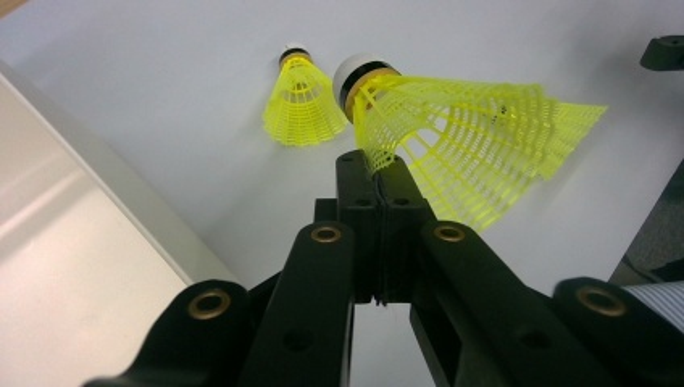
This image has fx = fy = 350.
- 3D dist point <268, 147> to point <604, 68>: 31.8 centimeters
- point <415, 31> → point <208, 83> length: 18.8 centimeters
- distance to point <112, 134> minus distance to point <360, 165>: 15.8 centimeters
- far object point <268, 147> vs point <415, 31>: point <415, 31>
- point <208, 83> depth: 28.7 centimeters
- depth of point <604, 68>: 32.5 centimeters
- point <547, 74> depth value: 31.8 centimeters
